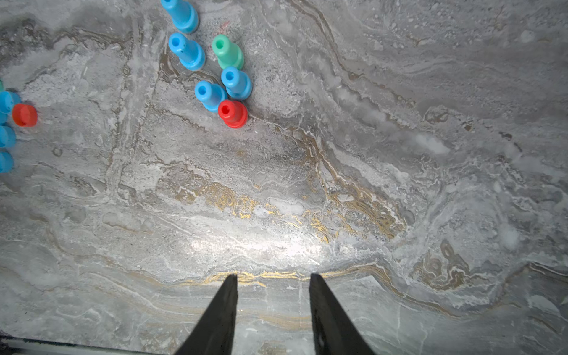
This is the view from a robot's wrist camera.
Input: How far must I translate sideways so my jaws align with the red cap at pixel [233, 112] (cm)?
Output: Maybe 4.0 cm left.
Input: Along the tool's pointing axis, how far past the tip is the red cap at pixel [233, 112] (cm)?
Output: 12.5 cm.
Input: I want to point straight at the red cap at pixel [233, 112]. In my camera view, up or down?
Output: Up, toward the red cap at pixel [233, 112].
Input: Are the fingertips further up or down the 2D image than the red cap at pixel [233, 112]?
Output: The fingertips are further down in the 2D image.
